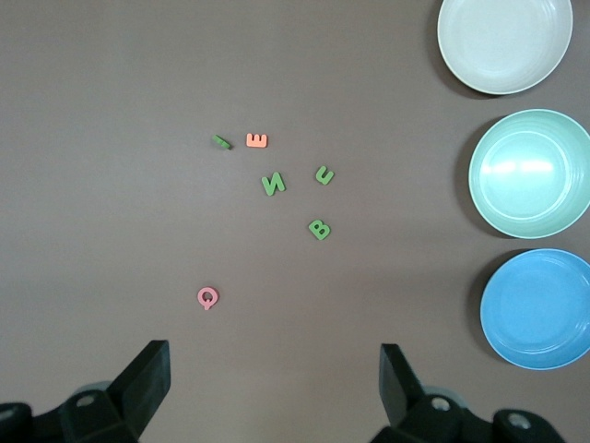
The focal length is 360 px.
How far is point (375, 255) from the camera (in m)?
0.588
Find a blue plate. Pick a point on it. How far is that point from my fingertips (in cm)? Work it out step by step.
Where the fingertips would meet: pixel (275, 360), depth ~ 16.4 cm
Blue plate: pixel (536, 302), depth ~ 57.9 cm
Ahead = object depth - fingertip depth = 57.9 - 16.4 = 41.5 cm
Right of the fingertips ~ 40.0 cm
Down from the fingertips ~ 6.3 cm
Straight-line distance = sqrt(ahead**2 + right**2 + down**2) = sqrt(41.5**2 + 40.0**2 + 6.3**2) = 58.0 cm
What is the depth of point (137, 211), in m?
0.593
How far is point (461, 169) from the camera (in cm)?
57.1
